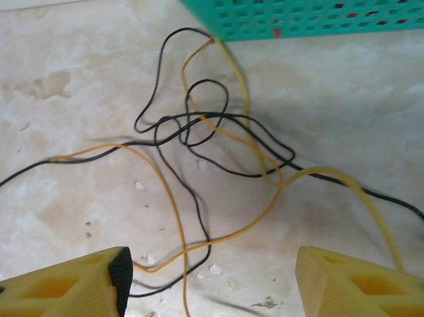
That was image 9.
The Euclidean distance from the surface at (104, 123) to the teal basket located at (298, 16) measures 162 millimetres.
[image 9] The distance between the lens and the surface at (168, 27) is 216 millimetres.
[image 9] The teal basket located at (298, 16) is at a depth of 154 millimetres.
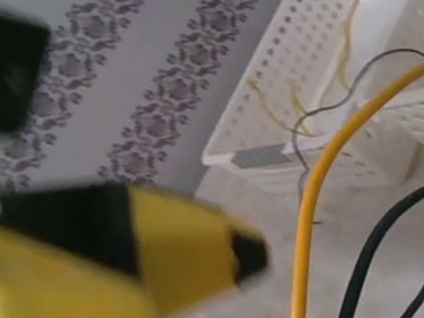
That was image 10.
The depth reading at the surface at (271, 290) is 542 millimetres.
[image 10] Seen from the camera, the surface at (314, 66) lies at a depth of 682 millimetres.
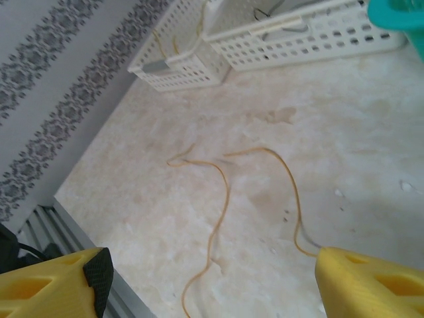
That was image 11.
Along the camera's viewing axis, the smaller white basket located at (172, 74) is 462 millimetres out.
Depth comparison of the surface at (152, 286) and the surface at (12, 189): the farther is the surface at (12, 189).
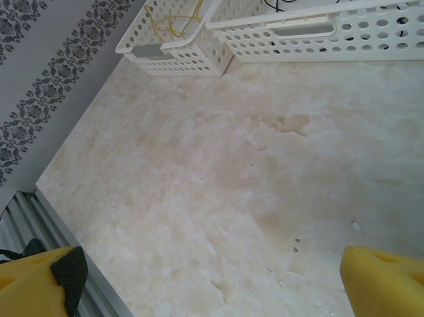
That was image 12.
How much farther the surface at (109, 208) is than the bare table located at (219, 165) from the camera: 80 millimetres.
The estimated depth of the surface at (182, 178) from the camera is 349 millimetres.
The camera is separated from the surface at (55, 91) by 621 millimetres.
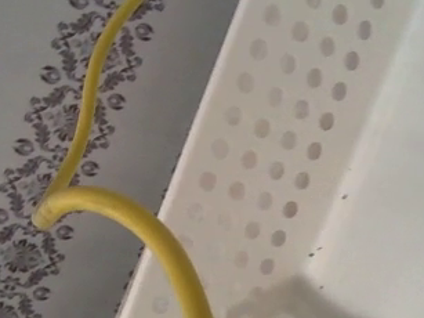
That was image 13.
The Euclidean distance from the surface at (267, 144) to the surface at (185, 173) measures 40 millimetres.
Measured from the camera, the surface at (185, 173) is 233 millimetres away.
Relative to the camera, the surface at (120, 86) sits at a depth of 453 millimetres.
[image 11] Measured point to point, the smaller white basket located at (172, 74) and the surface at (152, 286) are 341 millimetres apart.
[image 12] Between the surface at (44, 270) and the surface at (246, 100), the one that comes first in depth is the surface at (44, 270).
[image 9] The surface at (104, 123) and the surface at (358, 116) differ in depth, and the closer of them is the surface at (358, 116).
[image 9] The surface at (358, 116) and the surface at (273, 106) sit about 56 millimetres from each other.
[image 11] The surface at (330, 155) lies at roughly 262 millimetres from the camera.
